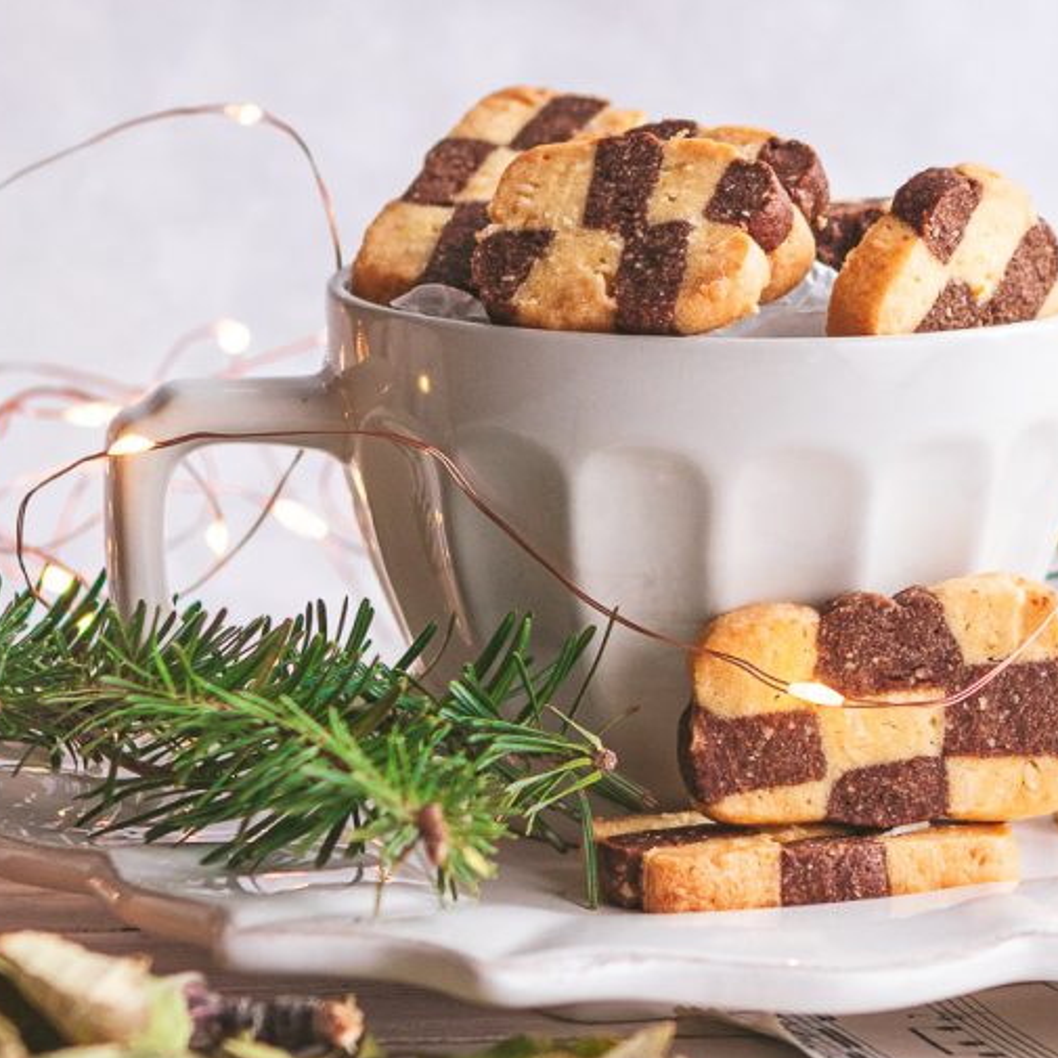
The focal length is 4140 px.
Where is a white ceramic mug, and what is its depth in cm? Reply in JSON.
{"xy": [656, 474], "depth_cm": 55.8}
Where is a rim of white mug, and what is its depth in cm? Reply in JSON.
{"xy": [688, 344], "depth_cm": 55.1}
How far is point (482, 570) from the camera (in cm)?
57.4
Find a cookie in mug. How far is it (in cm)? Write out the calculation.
Location: (640, 237)
Endpoints: (472, 254), (807, 225)
Span in the image = sqrt((807 - 472)^2 + (254 - 225)^2) = 336 px
Real span ≈ 4.6 cm
Depth = focal length * real span / span in the image = 4140 * 4.6 / 336 = 56.7 cm
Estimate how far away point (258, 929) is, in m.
0.507
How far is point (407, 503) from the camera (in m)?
0.583
